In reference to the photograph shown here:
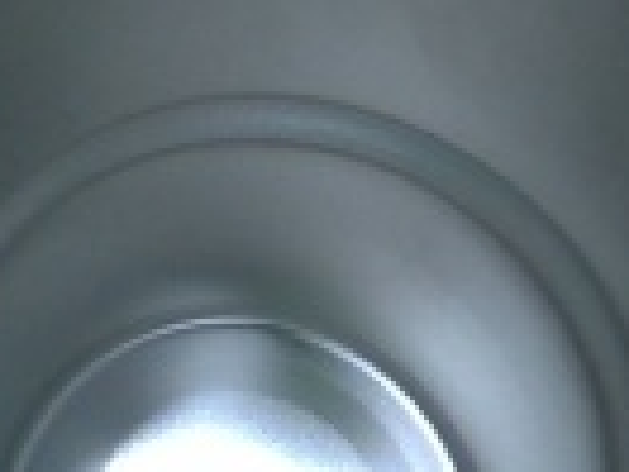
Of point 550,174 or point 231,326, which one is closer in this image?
point 550,174

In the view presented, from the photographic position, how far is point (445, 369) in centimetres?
11.5

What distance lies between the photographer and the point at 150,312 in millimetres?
118

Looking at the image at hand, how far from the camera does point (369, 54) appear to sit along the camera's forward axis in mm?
101

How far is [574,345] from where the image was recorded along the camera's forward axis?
10.3 cm

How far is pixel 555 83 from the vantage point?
9.6 cm

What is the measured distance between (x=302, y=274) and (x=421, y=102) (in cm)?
2.6

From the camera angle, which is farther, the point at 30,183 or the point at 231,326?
the point at 231,326

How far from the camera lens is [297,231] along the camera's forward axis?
115mm

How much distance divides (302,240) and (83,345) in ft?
0.087

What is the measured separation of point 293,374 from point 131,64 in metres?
0.044

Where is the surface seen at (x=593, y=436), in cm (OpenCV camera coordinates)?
(2.6, 1.9, 10.0)

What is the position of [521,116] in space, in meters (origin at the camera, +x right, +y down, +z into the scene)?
(0.020, -0.012, 0.099)

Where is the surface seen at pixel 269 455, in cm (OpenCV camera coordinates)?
(-0.5, 2.4, 11.7)

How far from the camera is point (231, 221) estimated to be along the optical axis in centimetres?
11.3

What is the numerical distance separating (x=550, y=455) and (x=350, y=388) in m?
0.025

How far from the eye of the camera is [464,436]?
4.51 inches

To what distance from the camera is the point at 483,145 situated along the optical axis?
0.103 metres

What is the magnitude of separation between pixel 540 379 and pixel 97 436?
4.7 centimetres

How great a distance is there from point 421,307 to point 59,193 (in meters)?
0.041
